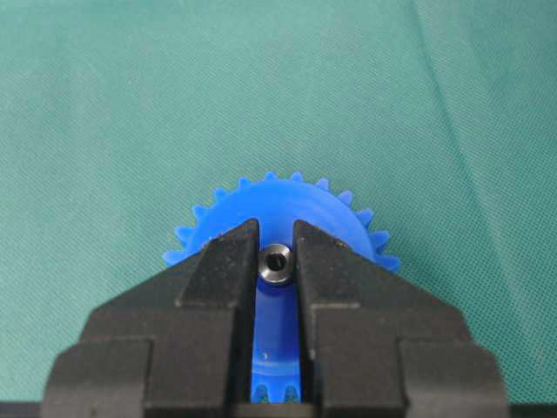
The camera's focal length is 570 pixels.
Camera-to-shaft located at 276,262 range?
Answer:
About 6.1 in.
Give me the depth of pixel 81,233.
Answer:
About 8.8 in.
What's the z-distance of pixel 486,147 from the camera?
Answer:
About 9.2 in.
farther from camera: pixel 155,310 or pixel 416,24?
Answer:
Pixel 416,24.
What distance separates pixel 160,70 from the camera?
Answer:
About 10.0 in.
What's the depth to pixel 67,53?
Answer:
About 10.2 in.
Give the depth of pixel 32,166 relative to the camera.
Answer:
About 9.3 in.
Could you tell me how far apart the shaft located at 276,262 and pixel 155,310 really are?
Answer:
About 2.6 in.
